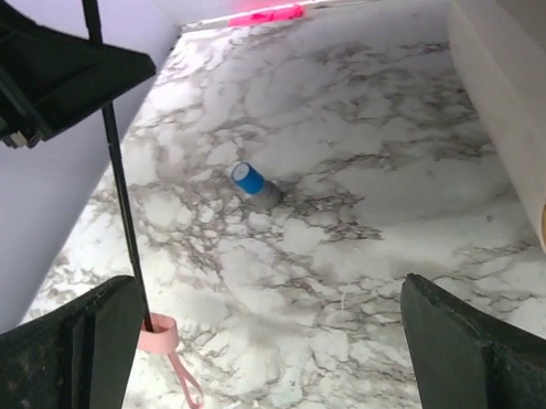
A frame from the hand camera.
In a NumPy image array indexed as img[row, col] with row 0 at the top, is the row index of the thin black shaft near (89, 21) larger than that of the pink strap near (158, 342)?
no
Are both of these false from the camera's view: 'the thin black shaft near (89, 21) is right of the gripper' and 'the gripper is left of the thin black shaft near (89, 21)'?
yes
